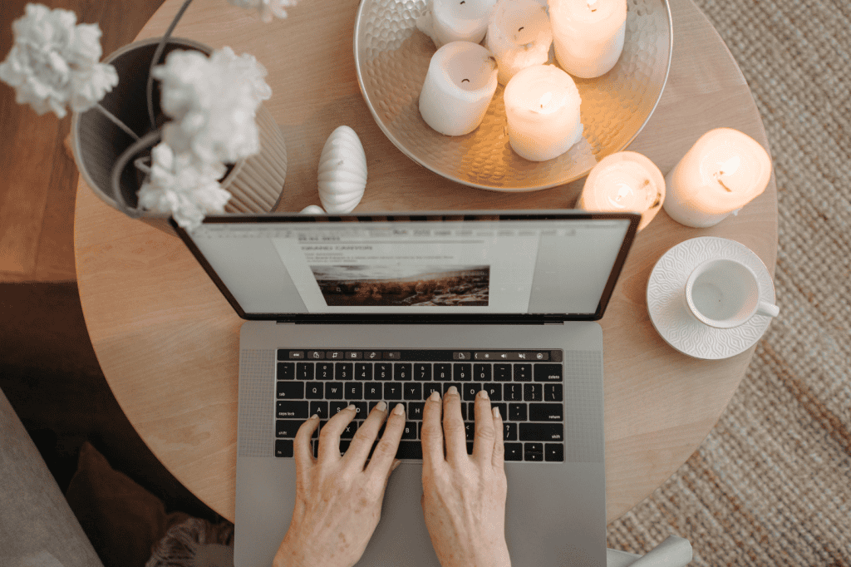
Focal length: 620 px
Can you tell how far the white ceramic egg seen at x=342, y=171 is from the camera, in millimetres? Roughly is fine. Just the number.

574

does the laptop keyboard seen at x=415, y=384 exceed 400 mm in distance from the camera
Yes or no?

Yes

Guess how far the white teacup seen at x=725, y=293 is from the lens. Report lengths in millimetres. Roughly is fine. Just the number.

602

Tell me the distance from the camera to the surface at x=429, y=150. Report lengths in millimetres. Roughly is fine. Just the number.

599

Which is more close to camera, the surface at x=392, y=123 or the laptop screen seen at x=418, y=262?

laptop screen seen at x=418, y=262

